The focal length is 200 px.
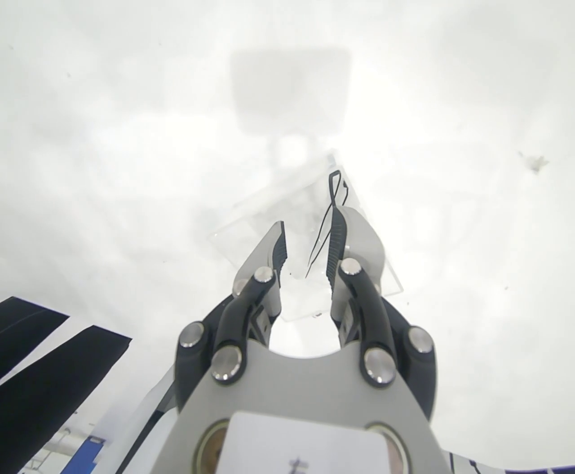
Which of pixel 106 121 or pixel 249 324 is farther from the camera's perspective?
pixel 106 121

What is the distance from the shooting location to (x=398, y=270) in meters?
0.17

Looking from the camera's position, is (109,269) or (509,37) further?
(109,269)

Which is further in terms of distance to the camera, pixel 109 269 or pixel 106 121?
pixel 109 269

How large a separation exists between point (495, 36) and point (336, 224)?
119mm

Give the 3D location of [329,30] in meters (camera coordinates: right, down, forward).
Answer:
(0.013, -0.099, 0.103)

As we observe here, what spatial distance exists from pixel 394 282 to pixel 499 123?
0.432ft

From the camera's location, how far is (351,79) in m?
0.11

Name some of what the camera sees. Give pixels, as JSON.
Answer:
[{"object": "black zip tie", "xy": [334, 188]}, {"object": "clear sheet", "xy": [250, 217]}]

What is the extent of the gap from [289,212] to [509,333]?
240 mm

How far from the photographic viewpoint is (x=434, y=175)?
0.429 ft

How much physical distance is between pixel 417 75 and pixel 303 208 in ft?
0.34

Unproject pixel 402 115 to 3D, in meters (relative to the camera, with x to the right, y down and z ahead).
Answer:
(0.057, -0.062, 0.117)

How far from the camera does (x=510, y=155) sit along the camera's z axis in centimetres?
12.0

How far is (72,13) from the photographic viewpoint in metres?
0.11

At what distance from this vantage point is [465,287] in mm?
172

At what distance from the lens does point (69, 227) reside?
0.19 metres

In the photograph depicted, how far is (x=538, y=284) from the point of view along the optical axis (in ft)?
0.53
